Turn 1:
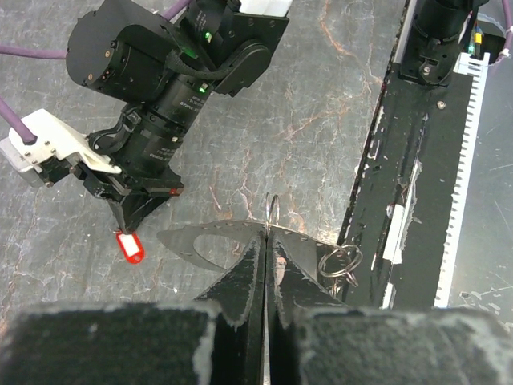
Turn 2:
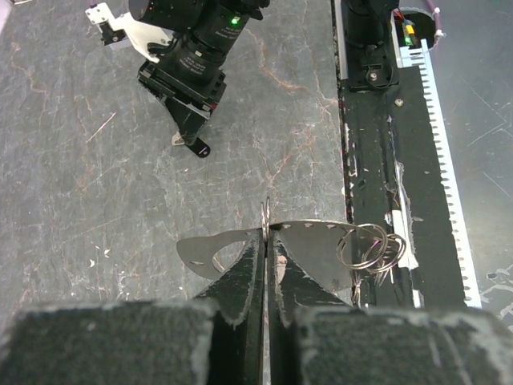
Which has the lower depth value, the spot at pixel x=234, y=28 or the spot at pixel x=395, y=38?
Closer: the spot at pixel x=234, y=28
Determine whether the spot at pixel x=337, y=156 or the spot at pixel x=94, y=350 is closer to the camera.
Going with the spot at pixel x=94, y=350.
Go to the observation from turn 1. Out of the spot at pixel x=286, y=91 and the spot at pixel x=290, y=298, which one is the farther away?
The spot at pixel x=286, y=91 is the farther one.
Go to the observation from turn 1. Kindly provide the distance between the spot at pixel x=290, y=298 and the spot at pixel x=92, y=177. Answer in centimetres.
It's about 27.8 centimetres.
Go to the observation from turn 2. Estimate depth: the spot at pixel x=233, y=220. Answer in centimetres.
Roughly 46.2 centimetres from the viewpoint.
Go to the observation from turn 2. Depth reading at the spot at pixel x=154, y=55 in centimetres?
Roughly 40.5 centimetres from the viewpoint.
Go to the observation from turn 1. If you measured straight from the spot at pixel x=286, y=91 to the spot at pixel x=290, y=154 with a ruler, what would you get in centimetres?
Around 9.8 centimetres, point to point.
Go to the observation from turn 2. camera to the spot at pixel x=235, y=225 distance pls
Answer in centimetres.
About 45.9 centimetres.
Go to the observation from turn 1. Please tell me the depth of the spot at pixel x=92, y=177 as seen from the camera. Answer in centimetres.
30.9 centimetres from the camera.
